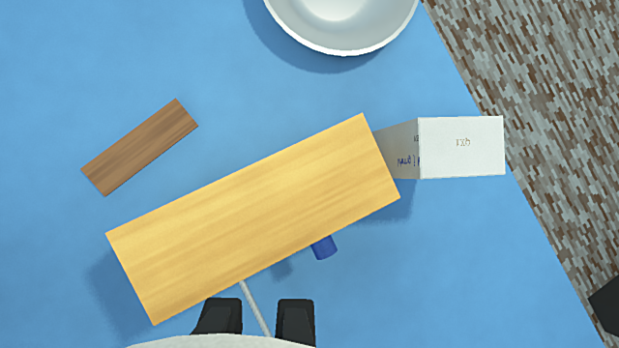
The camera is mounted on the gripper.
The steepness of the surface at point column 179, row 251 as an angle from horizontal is 0 deg.
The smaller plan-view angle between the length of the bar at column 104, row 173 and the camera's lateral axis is 39 deg.
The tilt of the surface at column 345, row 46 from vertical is 36 deg.
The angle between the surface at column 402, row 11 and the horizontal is 58 deg.
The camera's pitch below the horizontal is 80 deg.
